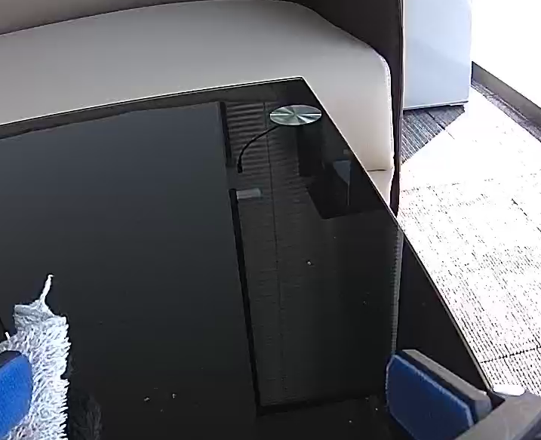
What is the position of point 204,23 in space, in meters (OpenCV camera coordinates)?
(-0.103, -0.319, 0.869)

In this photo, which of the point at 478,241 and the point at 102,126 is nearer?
the point at 102,126

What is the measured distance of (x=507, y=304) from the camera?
89.6cm

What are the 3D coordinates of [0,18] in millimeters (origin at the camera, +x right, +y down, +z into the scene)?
(-557, -428, 1025)

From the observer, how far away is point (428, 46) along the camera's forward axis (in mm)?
1437

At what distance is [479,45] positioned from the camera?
63.09 inches

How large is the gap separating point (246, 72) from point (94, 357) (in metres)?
0.482

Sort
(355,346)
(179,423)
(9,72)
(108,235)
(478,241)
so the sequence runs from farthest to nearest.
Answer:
(478,241) > (9,72) > (108,235) > (355,346) > (179,423)

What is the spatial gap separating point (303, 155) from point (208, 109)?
0.115 m

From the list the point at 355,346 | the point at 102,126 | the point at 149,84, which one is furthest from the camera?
the point at 149,84

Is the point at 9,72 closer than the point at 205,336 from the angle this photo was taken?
No

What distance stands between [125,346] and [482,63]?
1661 mm

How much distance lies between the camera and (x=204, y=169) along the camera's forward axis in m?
0.348

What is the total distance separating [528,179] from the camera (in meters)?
1.205

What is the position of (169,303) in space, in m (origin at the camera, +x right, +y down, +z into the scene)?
(-0.044, 0.037, 0.243)

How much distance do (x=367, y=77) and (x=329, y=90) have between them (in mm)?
55

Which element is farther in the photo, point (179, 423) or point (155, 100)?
point (155, 100)

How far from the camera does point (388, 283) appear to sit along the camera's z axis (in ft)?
0.807

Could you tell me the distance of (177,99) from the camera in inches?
18.02

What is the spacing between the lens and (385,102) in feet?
2.278

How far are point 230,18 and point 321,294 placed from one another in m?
0.742

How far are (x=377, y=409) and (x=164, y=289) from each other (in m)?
0.113

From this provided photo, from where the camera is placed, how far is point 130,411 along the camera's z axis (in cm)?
19.2
